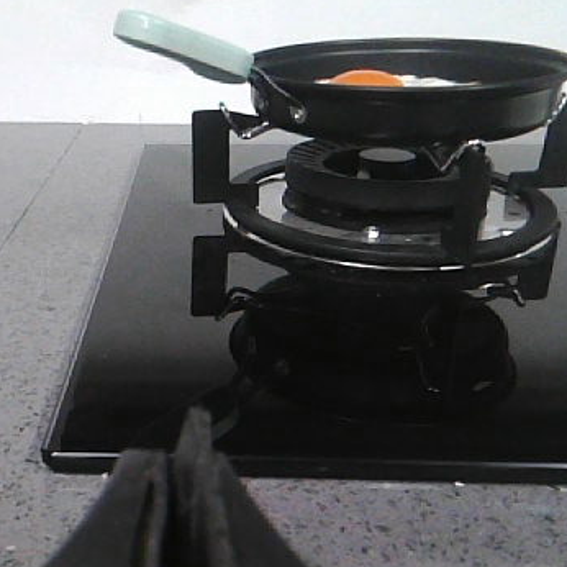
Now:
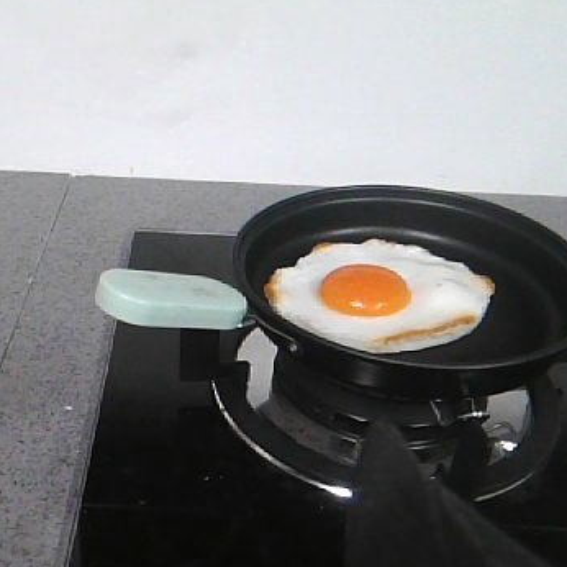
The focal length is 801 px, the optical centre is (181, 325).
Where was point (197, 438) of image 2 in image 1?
[212, 247]
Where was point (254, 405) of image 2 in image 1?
[266, 216]
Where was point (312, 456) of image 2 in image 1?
[329, 243]
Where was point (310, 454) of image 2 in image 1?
[327, 241]
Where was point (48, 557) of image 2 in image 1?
[72, 310]
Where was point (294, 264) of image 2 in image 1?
hidden
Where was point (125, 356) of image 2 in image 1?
[140, 208]
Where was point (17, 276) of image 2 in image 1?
[34, 173]
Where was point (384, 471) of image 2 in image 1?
on the gripper
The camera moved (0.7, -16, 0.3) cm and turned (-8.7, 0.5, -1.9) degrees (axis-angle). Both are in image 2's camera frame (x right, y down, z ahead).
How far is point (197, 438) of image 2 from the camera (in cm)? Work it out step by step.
Same point in image 1: (212, 247)
Lens distortion: small
With the camera's turn undone = (212, 247) rotated by (8.7, -0.5, 1.9) degrees = (210, 122)
Shift in y = 122 - 438 = -316 px
Pixels from centre = 122 - 325 = -203 px
Depth = (focal length * move down - pixels from centre * move ahead) / shift = (801 * (-16) - (-203) * 0.3) / (-316) = (-12816 - (-60.9)) / (-316) = -12755.1 / (-316) = 40.4 cm
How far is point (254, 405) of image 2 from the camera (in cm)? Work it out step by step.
Same point in image 1: (266, 216)
Lens distortion: small
With the camera's turn undone = (266, 216) rotated by (8.7, -0.5, 1.9) degrees = (267, 92)
Shift in y = 92 - 405 = -313 px
Pixels from centre = 92 - 325 = -233 px
Depth = (focal length * move down - pixels from centre * move ahead) / shift = (801 * (-16) - (-233) * 0.3) / (-313) = (-12816 - (-69.9)) / (-313) = -12746.1 / (-313) = 40.7 cm
